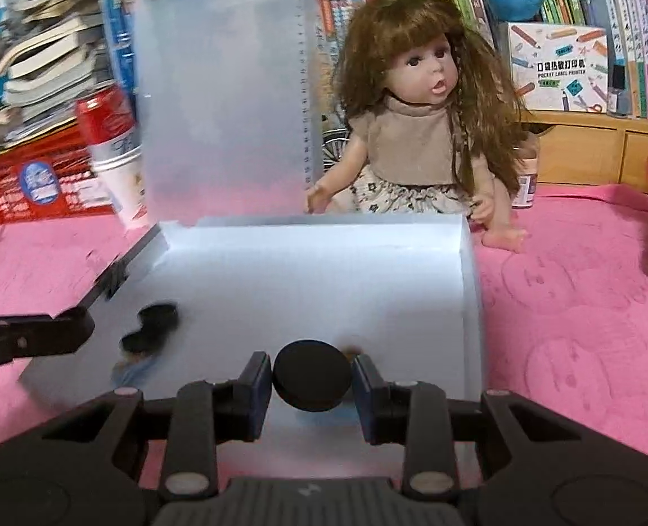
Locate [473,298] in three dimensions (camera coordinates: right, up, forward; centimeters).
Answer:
(9.6, -2.3, 25.5)

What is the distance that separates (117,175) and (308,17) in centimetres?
27.7

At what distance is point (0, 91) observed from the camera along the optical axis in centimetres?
50.2

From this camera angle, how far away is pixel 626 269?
0.961 feet

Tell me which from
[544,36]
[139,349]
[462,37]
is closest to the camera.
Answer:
[139,349]

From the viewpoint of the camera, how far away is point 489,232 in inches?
13.51

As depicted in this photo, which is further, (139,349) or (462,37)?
(462,37)

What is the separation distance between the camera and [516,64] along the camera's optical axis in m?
0.37

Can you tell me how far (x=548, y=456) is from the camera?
0.06m

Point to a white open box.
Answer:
(468, 287)

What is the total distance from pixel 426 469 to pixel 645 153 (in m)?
0.48

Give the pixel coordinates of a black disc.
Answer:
(311, 375)

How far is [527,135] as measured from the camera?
0.36m

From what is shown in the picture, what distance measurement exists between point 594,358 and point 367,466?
16.5 centimetres

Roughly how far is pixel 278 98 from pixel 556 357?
34.2 centimetres

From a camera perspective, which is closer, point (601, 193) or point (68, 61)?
point (601, 193)

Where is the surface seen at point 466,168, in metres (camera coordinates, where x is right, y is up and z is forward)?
(0.125, 0.083, 0.349)

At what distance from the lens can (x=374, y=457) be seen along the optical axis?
201mm

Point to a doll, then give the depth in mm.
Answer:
(420, 130), 356 mm

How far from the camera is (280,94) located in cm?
39.9
